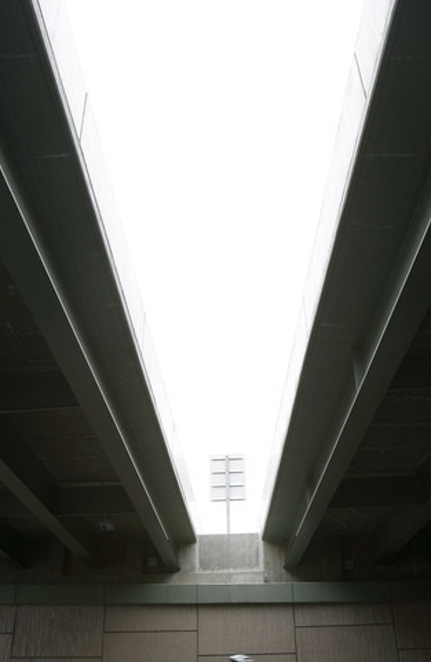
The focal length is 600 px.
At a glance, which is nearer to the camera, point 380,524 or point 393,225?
point 393,225

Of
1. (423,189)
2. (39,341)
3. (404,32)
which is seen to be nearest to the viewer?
(404,32)

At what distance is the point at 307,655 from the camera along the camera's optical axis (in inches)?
480

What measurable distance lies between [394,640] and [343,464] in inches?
247

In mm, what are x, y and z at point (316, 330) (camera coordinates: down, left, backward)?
(8, -1096, -6580)

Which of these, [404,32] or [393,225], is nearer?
[404,32]

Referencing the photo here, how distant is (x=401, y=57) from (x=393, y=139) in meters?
0.60

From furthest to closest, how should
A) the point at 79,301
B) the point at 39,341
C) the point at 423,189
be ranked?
the point at 39,341
the point at 79,301
the point at 423,189

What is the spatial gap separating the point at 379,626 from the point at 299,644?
5.92 feet

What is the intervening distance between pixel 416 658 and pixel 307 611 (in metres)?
2.44

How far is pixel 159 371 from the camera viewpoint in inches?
349

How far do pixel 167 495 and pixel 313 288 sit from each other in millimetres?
6257

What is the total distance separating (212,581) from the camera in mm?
13130

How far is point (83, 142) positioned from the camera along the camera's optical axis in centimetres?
479

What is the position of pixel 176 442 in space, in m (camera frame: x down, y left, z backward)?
(2.05, 0.71, -10.85)

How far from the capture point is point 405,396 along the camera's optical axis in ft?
27.5

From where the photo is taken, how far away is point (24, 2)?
3750 mm

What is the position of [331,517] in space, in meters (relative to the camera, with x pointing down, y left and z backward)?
(4.01, -2.48, -12.48)

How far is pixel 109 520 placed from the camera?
12.6 metres

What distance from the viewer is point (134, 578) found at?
43.4 feet

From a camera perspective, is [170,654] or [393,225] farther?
[170,654]

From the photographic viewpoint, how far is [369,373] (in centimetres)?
653

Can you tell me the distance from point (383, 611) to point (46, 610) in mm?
7603
